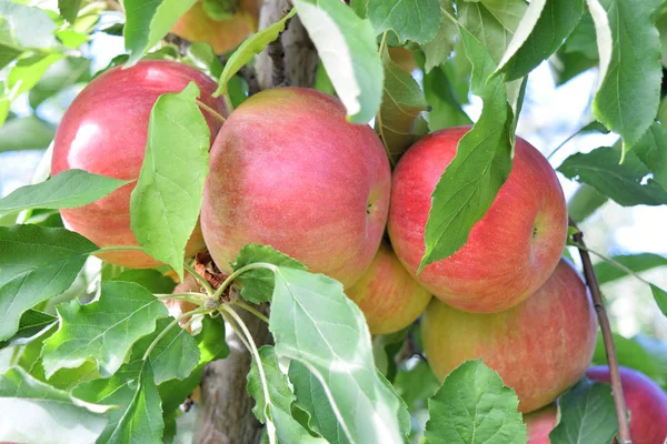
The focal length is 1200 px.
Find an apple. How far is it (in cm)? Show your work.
Pixel: (120, 148)
Edge pixels: (100, 256), (142, 61)
Size in the image = √((142 - 100)² + (256 - 61)²) = 199 px
Real size ≈ 8.5 cm
Depth = focal length × real size / size in the image = 1200 × 8.5 / 199 = 51.3 cm
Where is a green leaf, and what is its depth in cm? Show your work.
Pixel: (473, 164)
Edge pixels: (444, 258), (488, 53)
Size in the image = √((488 - 444)² + (258 - 53)²) = 210 px
Real size ≈ 7.8 cm
Depth = focal length × real size / size in the image = 1200 × 7.8 / 210 = 44.6 cm
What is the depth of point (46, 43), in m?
0.569
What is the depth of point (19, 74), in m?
0.594
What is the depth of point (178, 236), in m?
0.442
